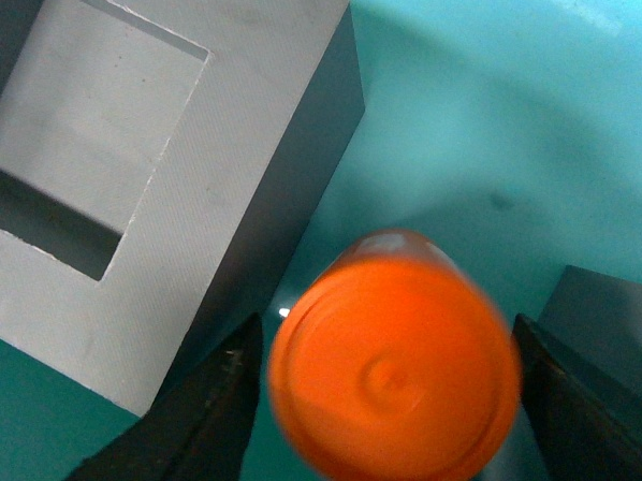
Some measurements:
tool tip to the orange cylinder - 0.023 m
